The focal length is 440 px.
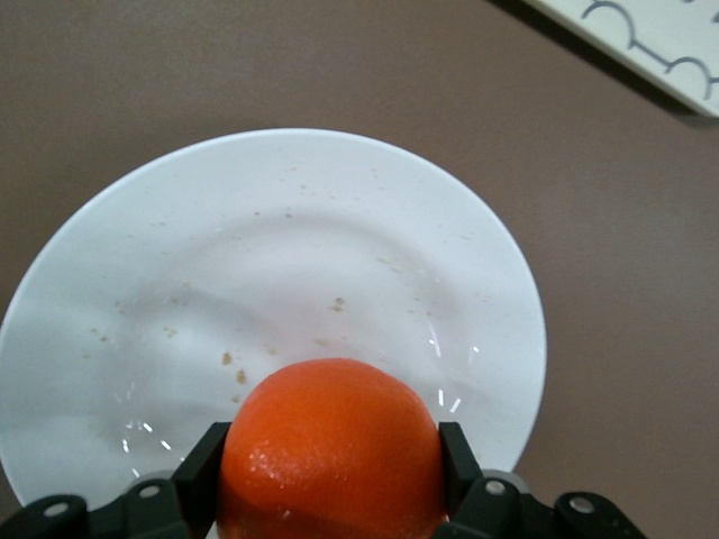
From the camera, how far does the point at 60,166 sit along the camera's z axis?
0.554ft

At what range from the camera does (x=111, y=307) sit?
170 millimetres

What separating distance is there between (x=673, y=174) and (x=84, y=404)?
0.305 meters

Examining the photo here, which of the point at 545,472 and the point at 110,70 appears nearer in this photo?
the point at 110,70

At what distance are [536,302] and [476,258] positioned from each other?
0.034 m

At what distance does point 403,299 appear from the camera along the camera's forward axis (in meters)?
0.202

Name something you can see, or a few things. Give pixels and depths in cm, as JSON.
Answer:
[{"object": "orange", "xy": [329, 444], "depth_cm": 11.9}, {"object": "plate", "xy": [282, 248], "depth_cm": 18.7}]

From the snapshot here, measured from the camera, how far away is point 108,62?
0.537 ft

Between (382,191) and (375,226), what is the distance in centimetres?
1.8

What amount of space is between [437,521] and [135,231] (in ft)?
0.464

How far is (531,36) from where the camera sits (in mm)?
196

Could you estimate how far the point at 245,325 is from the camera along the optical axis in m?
0.193

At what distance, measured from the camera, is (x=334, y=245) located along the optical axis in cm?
19.2

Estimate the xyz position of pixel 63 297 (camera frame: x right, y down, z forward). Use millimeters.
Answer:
(-110, 8, 158)

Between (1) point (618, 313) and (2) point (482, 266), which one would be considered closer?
(2) point (482, 266)

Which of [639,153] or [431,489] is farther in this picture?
[639,153]

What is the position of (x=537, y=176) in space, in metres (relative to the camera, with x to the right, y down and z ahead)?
(0.087, -0.048, 0.215)

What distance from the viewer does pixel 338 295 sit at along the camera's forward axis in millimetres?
199
